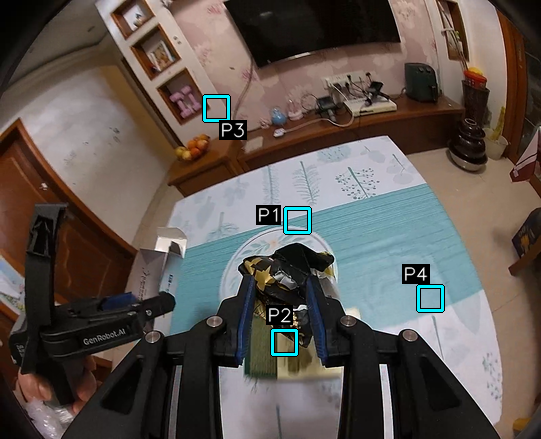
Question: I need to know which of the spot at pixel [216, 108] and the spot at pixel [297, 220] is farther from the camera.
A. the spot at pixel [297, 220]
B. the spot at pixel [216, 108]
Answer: B

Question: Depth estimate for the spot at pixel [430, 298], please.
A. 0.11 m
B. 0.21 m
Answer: B

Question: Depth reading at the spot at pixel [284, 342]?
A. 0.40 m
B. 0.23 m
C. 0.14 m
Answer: B

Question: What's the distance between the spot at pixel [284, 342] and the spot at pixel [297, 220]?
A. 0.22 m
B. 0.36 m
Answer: A

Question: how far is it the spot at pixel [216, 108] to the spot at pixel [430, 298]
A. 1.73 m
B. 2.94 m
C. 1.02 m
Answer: A

